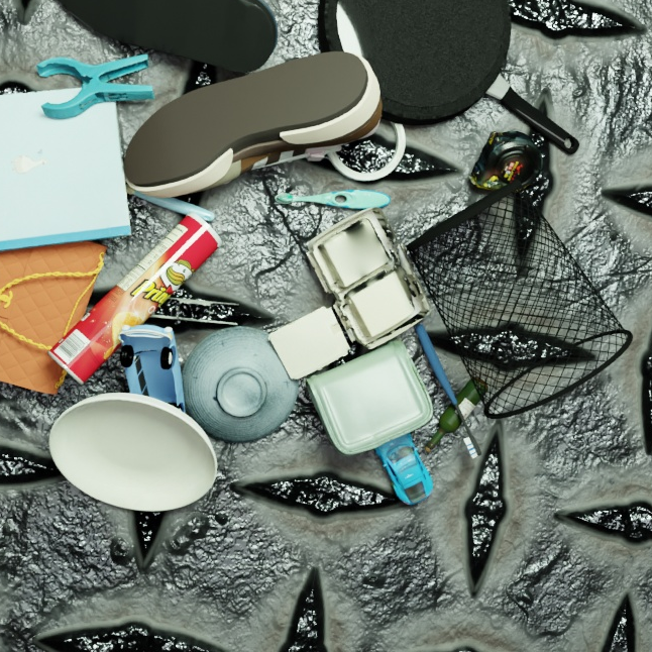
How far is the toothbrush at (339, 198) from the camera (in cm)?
106.5
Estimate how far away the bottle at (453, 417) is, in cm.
110.1
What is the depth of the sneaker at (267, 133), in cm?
101.5
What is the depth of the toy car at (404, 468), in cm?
109.3
